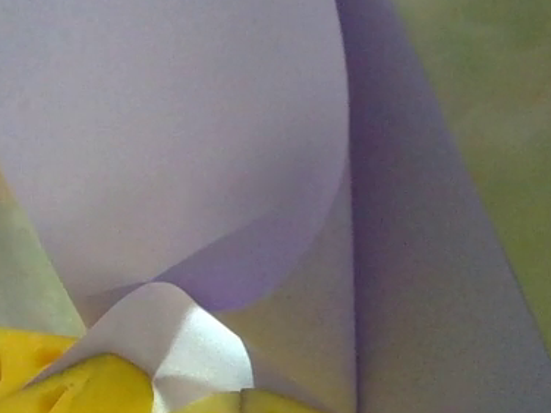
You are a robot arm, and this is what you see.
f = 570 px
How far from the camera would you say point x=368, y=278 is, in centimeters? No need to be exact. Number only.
7
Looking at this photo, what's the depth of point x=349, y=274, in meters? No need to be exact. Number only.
0.07
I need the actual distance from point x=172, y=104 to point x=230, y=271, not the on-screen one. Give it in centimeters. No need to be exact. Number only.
3
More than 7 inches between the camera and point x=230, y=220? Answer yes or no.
No.
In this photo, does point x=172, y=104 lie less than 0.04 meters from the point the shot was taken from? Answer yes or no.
No.
